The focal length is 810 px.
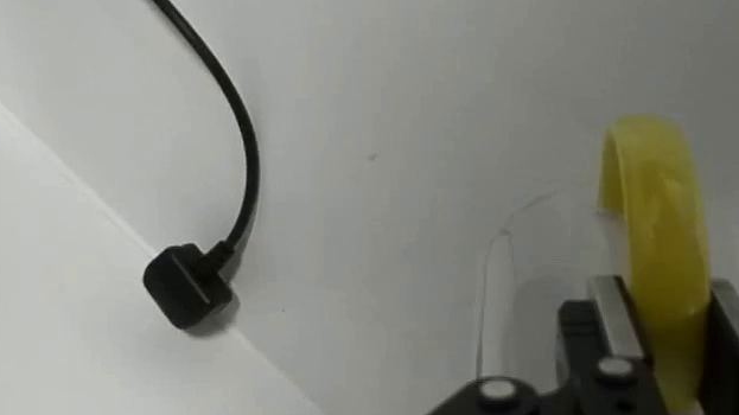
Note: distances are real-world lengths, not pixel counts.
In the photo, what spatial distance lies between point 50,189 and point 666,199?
0.552 meters

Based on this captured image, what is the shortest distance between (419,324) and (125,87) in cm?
25.4

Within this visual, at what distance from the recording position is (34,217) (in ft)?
1.993

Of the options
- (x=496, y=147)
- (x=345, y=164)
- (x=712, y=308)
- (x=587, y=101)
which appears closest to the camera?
(x=712, y=308)

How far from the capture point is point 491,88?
0.375 metres

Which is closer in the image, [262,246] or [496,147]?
[496,147]

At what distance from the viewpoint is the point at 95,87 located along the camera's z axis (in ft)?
1.915

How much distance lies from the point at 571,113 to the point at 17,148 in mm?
453

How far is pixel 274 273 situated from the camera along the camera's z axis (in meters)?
0.531

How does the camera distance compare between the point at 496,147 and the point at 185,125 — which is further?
the point at 185,125

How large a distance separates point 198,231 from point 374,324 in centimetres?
14.9

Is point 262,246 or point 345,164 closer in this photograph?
point 345,164

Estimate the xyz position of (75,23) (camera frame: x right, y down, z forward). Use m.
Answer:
(-0.187, -0.119, 0.571)

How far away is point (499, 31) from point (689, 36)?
0.288 feet

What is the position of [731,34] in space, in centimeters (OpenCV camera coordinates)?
(13.8, -6.6, 29.4)

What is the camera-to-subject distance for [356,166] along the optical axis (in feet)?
1.479

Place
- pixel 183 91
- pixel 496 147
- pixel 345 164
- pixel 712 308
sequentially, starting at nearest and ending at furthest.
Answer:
1. pixel 712 308
2. pixel 496 147
3. pixel 345 164
4. pixel 183 91

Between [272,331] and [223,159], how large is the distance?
0.393ft

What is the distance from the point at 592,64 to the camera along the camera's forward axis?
1.104 ft

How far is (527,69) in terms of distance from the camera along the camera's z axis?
0.359 m

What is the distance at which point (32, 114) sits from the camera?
2.131 feet

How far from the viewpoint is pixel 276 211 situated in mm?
508

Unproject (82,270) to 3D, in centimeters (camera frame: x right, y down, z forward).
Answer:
(-18.9, 4.4, 58.5)
